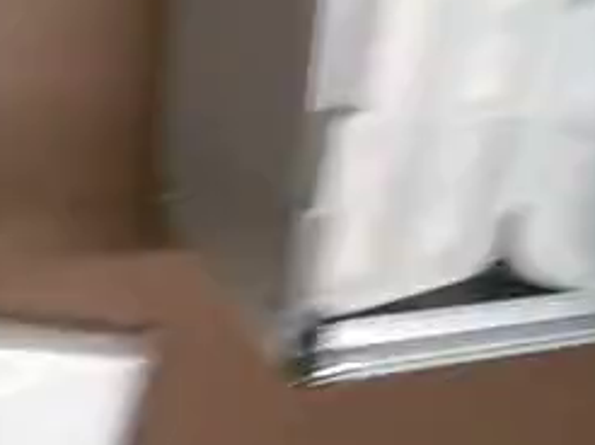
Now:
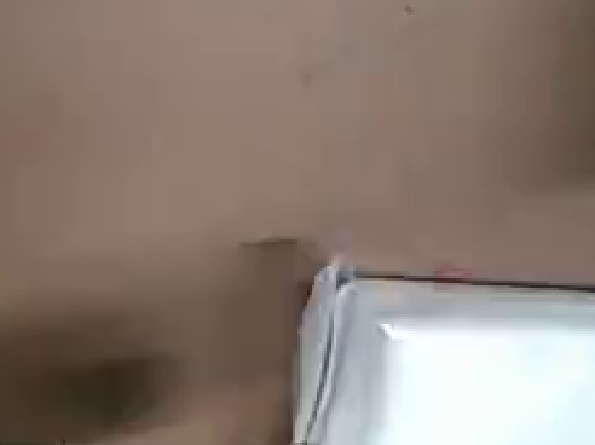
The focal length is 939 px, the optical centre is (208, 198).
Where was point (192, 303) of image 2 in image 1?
out of view
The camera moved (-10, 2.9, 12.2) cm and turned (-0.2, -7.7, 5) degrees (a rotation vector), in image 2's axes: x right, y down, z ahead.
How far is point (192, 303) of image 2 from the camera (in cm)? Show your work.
Match in image 1: out of view, so can't triangulate
Estimated depth ~ 20.6 cm
